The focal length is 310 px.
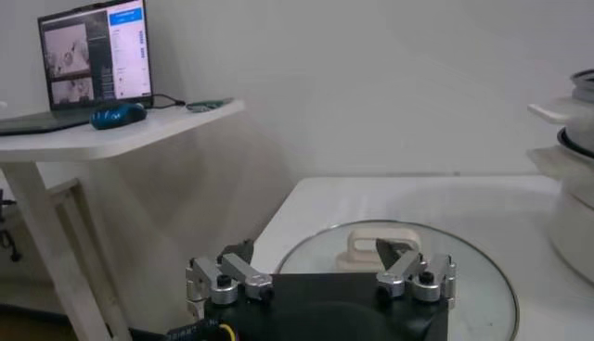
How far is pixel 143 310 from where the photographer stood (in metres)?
1.180

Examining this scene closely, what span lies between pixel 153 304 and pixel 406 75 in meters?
1.164

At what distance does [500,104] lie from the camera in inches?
23.67

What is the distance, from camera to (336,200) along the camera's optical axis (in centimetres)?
62.4

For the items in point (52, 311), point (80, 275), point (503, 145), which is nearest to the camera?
point (503, 145)

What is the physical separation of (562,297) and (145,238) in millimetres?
1078

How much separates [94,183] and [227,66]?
650 mm

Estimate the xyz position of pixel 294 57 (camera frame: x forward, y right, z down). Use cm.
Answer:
(68.8, -1.2, -26.1)

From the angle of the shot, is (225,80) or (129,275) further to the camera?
(129,275)

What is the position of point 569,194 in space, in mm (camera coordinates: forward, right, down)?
(356, 318, 24)

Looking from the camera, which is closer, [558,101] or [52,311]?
[558,101]

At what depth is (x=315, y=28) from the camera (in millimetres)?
653

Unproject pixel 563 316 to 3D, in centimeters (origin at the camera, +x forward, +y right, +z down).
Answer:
(30.9, 27.0, 14.6)

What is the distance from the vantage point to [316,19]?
648 mm

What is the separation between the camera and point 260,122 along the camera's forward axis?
30.27 inches

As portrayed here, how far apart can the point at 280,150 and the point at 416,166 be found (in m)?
0.328

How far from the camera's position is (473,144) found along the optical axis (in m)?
0.641

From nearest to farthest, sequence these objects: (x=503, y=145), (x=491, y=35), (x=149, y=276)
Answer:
(x=491, y=35) → (x=503, y=145) → (x=149, y=276)

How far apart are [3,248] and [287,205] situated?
1543 millimetres

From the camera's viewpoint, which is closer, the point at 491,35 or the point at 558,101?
the point at 558,101

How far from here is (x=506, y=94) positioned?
1.942 feet

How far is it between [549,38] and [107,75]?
95.4 centimetres

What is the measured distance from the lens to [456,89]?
615 mm
